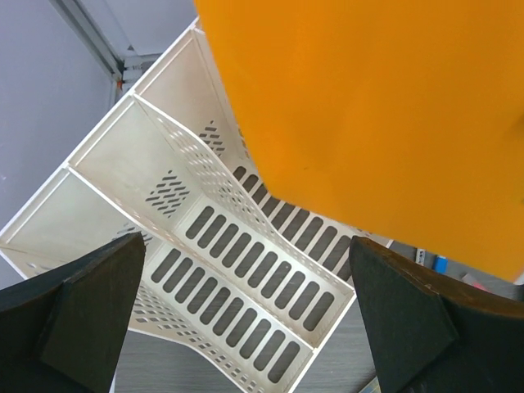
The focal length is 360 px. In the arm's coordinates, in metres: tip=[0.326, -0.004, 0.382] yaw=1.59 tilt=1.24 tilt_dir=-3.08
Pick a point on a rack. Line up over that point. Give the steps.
Rack: at (232, 246)
Spot straight below the gripper: (280, 305)
Gap right in the image ~ -0.068 m
Gap up in the image ~ 0.084 m
Image right, in the arm's axes = (cos(yaw), sin(yaw)) = (cos(1.59), sin(1.59)) = (-0.019, 1.000)
Image up, in the arm's axes = (-sin(yaw), cos(yaw)) = (-1.000, -0.019)
Move = gap right * image right + gap up * image up = -0.068 * (-0.019, 1.000) + 0.084 * (-1.000, -0.019) = (-0.083, -0.070) m
New position = tip + move = (0.326, -0.004) + (-0.083, -0.070) = (0.243, -0.074) m
Distance to move = sqrt((-0.083)**2 + (-0.070)**2) = 0.109 m
Already lined up (within 0.02 m)? 0.109 >= 0.02, so no
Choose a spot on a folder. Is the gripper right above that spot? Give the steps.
Folder: at (412, 115)
Spot straight below the gripper: (280, 305)
Gap right in the image ~ 0.092 m
Gap up in the image ~ 0.079 m
Image right, in the arm's axes = (cos(yaw), sin(yaw)) = (cos(1.59), sin(1.59)) = (-0.019, 1.000)
Image up, in the arm's axes = (-sin(yaw), cos(yaw)) = (-1.000, -0.019)
Move = gap right * image right + gap up * image up = 0.092 * (-0.019, 1.000) + 0.079 * (-1.000, -0.019) = (-0.081, 0.090) m
New position = tip + move = (0.326, -0.004) + (-0.081, 0.090) = (0.245, 0.086) m
Distance to move = sqrt((-0.081)**2 + 0.090**2) = 0.121 m
Lined up (within 0.02 m)? 0.121 >= 0.02, so no
